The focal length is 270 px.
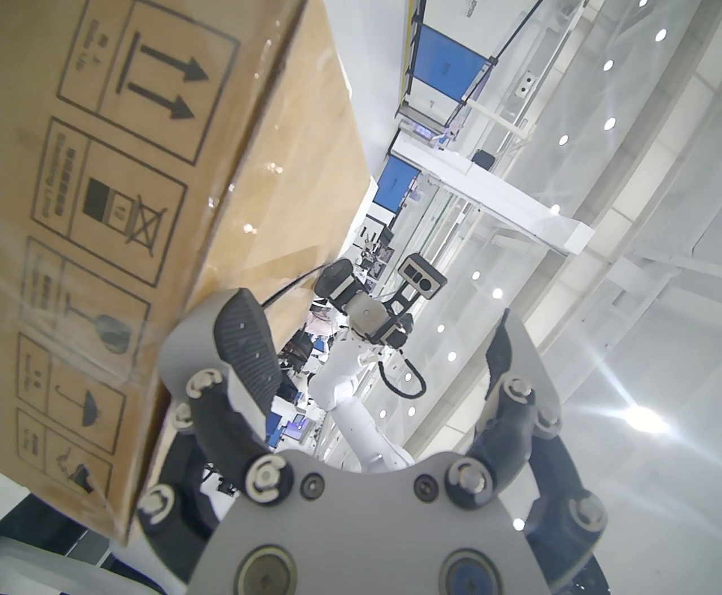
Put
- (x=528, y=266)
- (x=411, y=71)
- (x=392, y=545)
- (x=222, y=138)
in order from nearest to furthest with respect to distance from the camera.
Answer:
(x=392, y=545)
(x=222, y=138)
(x=411, y=71)
(x=528, y=266)

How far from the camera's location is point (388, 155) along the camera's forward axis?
19.325 ft

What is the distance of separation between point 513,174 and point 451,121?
173.6 centimetres

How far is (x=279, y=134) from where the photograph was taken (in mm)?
85

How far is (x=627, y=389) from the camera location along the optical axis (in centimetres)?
343.1

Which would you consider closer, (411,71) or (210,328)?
(210,328)

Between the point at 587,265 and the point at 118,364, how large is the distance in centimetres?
564.8

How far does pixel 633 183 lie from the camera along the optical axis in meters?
3.749

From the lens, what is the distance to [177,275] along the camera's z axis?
0.079 metres

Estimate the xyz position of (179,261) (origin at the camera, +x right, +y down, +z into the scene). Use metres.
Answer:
(-0.056, -0.010, 0.078)

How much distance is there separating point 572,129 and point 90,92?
22.530ft

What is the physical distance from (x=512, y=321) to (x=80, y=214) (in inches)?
5.99

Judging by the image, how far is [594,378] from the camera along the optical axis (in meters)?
3.923

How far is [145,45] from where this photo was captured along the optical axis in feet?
0.204

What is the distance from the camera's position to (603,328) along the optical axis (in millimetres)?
4112

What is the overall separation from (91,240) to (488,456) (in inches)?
4.91

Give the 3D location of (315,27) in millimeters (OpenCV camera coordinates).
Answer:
(-15, -75, 71)

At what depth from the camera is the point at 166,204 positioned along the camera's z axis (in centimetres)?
7.3

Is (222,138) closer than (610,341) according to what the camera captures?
Yes

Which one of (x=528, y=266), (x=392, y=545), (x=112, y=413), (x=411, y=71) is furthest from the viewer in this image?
(x=528, y=266)

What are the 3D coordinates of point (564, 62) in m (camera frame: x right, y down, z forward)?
(3.575, -4.306, 4.480)

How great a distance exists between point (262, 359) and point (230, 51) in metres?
0.097

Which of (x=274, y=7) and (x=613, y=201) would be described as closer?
(x=274, y=7)
